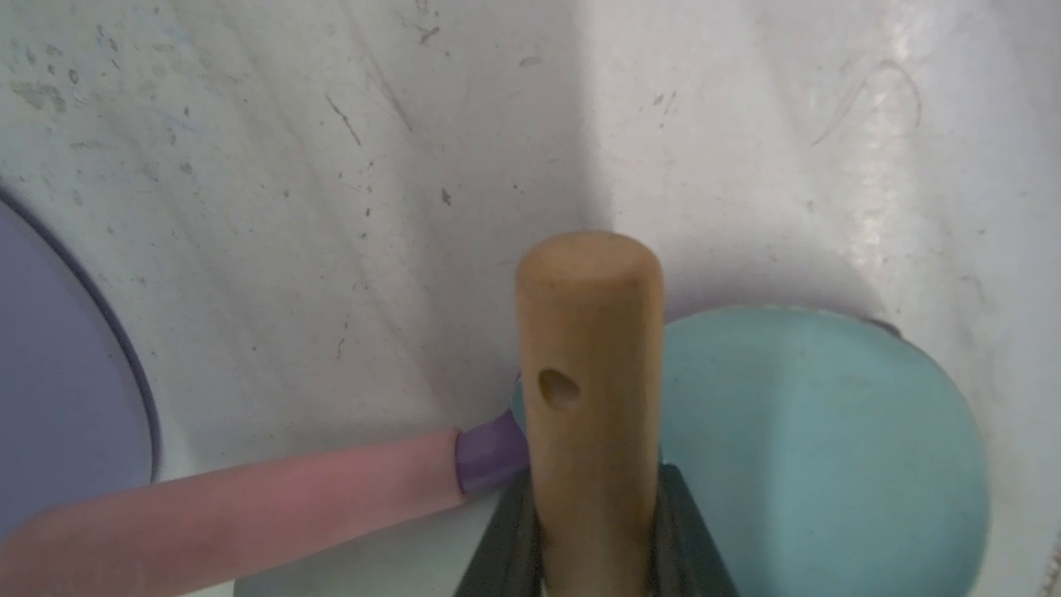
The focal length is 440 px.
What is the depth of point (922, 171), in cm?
8.2
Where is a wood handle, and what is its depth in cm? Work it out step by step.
Position in the image: (580, 495)
Edges: (527, 430), (658, 430)
Apparent span = 658 - 527 = 131 px
Real span ~ 2.0 cm
Distance = focal length * real span / apparent span = 440 * 2.0 / 131 = 6.7 cm
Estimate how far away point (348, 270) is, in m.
0.116
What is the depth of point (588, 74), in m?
0.088
